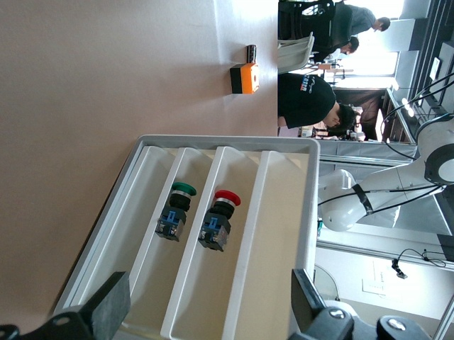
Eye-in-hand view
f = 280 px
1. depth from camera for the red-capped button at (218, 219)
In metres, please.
0.363m
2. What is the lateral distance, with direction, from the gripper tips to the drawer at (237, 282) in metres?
0.020m to the right
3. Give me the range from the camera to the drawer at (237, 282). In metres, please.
0.304m
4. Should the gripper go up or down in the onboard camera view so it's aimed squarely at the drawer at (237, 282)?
Down
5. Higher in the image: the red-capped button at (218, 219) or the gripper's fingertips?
The red-capped button at (218, 219)
